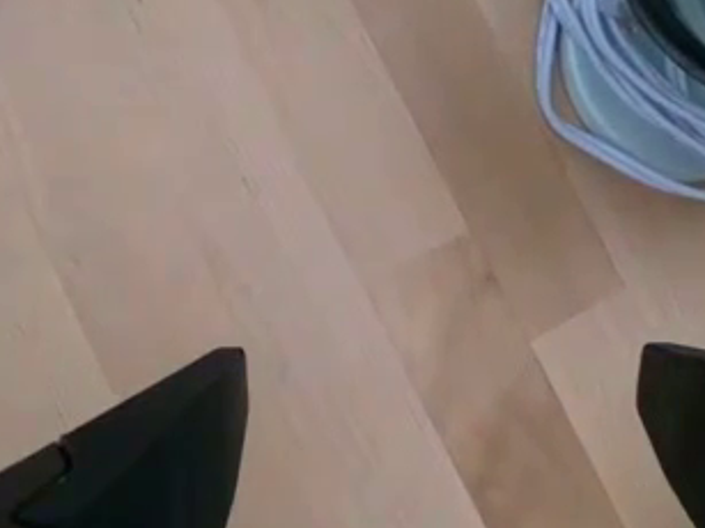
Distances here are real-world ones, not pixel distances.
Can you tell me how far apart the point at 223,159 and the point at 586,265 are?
145 millimetres

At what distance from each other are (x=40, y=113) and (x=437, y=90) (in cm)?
14.6

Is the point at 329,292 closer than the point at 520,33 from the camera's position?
Yes

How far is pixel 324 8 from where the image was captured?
0.288 meters

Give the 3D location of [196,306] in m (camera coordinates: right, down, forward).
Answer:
(-0.054, 0.015, 0.262)

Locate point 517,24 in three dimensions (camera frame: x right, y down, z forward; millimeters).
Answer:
(68, -98, 301)

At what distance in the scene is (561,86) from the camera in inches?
11.73

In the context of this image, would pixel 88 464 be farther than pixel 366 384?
No

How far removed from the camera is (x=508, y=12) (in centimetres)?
30.1

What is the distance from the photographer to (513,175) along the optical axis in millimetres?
290

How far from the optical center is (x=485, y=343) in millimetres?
277

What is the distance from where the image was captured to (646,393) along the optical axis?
106 millimetres

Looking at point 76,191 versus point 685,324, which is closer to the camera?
point 76,191

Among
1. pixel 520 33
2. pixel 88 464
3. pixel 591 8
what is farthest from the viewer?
pixel 520 33

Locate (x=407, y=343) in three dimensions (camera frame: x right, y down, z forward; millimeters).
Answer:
(20, 29, 272)

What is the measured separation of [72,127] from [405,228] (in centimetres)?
12.4

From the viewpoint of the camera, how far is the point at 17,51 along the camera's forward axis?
26.7 centimetres

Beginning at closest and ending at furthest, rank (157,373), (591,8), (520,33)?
1. (157,373)
2. (591,8)
3. (520,33)

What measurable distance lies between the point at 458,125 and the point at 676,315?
0.116 metres

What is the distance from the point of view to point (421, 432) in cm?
26.8

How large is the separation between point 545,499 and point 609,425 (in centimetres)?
3.8

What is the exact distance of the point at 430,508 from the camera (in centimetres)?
26.4

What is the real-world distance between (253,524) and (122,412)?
0.184 m
